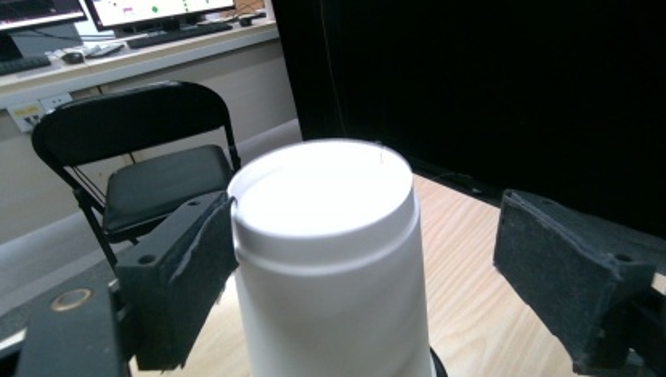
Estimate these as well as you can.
distance from camera to the spot at (225, 217):
9 cm
distance from camera to the top cup at (328, 236):
10 cm
distance from camera to the spot at (71, 206):
128 cm
distance from camera to the spot at (7, 124):
108 cm
distance from camera to the spot at (454, 239):
44 cm
distance from camera to the spot at (270, 345):
12 cm
lens-to-spot at (18, 294) distance:
124 cm
